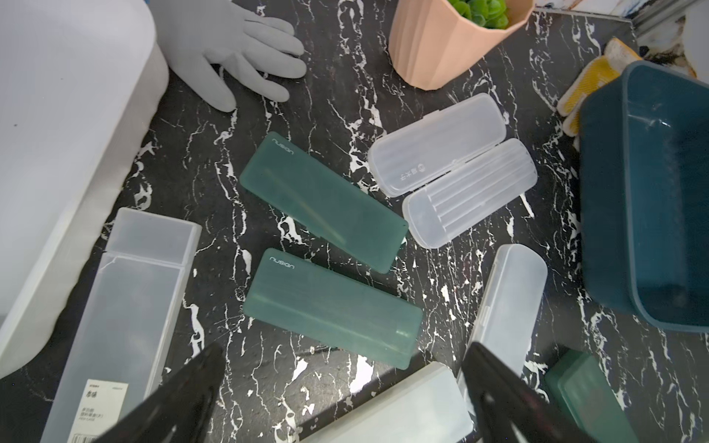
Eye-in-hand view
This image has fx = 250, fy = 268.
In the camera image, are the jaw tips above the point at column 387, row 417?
Yes.

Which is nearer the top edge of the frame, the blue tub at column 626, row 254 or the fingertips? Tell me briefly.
The blue tub at column 626, row 254 is closer to the top edge than the fingertips.

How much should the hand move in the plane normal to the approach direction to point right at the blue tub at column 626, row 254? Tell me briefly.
It's 35.3 centimeters right and 9.3 centimeters down.

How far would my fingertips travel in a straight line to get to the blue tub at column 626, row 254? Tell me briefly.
Close to 41.4 centimeters.

